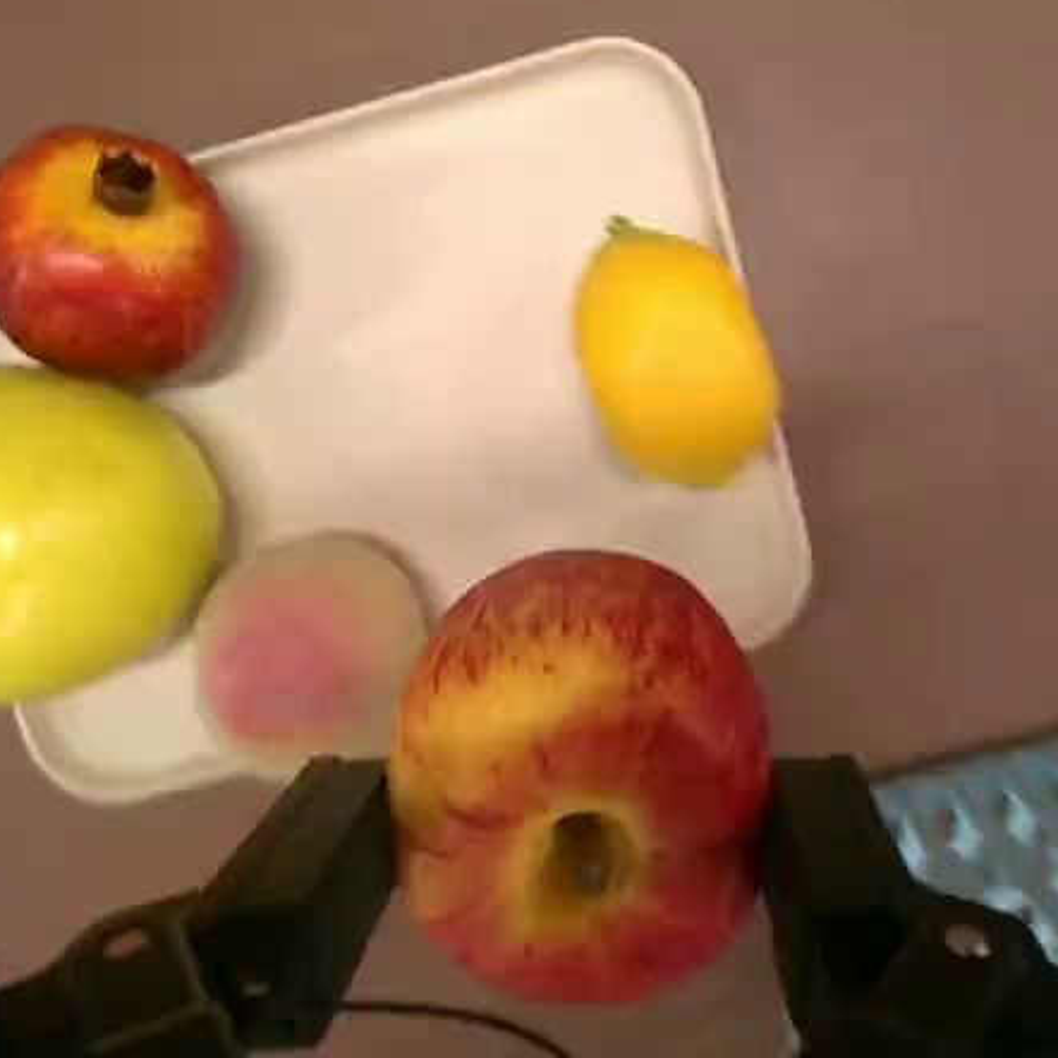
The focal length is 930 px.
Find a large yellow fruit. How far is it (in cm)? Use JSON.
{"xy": [34, 534], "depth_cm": 26.5}
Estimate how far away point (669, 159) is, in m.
0.33
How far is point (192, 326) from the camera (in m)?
0.29
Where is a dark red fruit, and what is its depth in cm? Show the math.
Location: (104, 252)
Opposite edges: (14, 342), (192, 165)
Apparent size = sqrt((192 - 14)^2 + (342 - 165)^2) = 251 px
True size: about 7.7 cm
Distance = focal length * true size / apparent size = 930 * 7.7 / 251 = 28.5 cm
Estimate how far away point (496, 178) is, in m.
0.33
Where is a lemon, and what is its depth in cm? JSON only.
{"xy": [678, 357], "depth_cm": 27.9}
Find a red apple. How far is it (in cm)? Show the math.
Location: (582, 776)
Opposite edges: (391, 776), (771, 776)
Apparent size = 771 - 391 = 380 px
True size: about 5.4 cm
Distance = focal length * true size / apparent size = 930 * 5.4 / 380 = 13.2 cm
